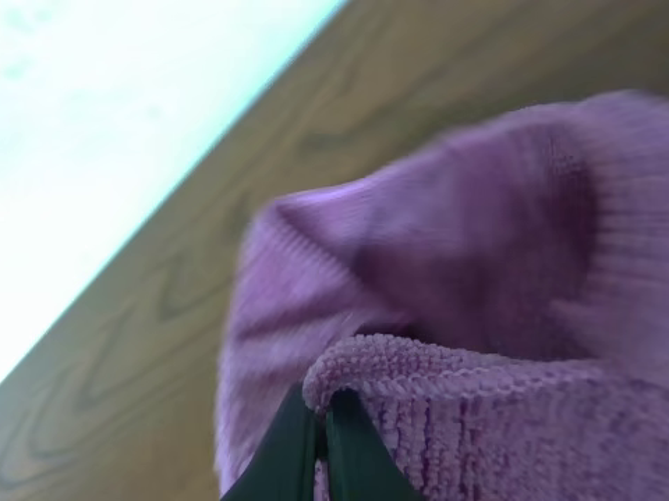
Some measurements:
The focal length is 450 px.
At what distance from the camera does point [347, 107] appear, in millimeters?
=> 265 mm
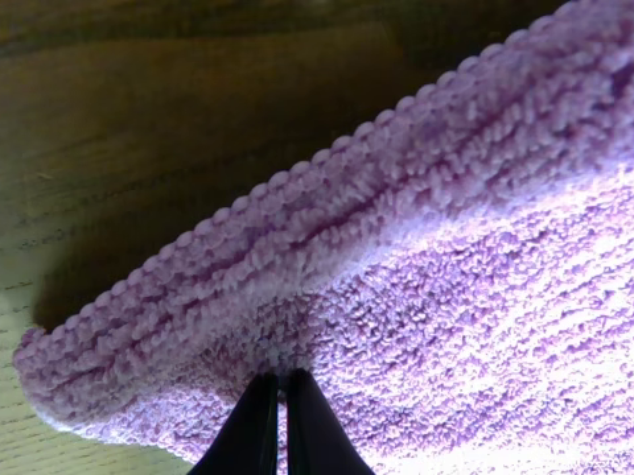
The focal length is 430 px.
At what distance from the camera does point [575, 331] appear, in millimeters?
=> 95 mm
